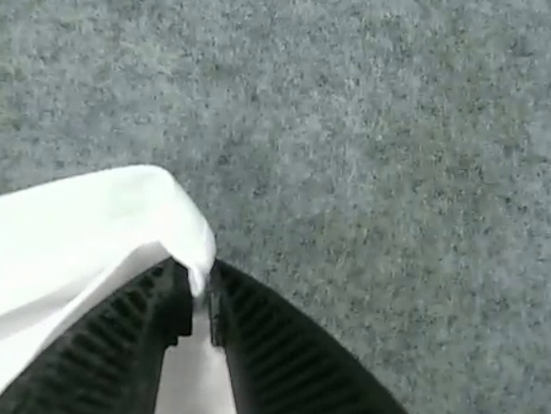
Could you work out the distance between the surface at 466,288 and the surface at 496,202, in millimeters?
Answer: about 31 millimeters
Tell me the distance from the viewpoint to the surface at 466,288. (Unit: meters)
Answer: about 0.183 meters
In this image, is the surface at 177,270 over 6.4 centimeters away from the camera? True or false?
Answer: true
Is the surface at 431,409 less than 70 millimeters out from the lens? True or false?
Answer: false
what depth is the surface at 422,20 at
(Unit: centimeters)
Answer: about 19.0 centimeters
